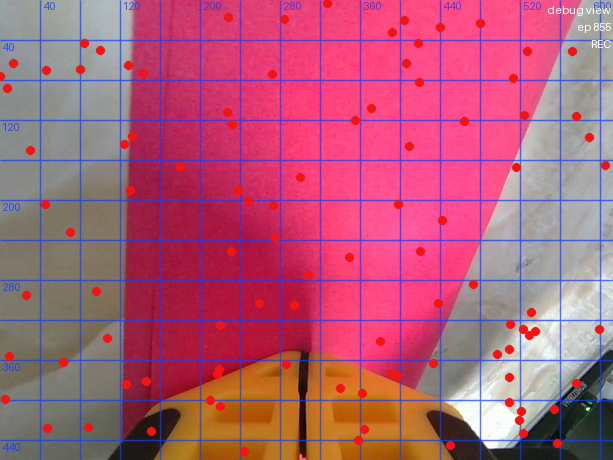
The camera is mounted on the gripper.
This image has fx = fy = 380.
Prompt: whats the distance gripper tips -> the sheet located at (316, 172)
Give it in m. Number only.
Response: 0.051

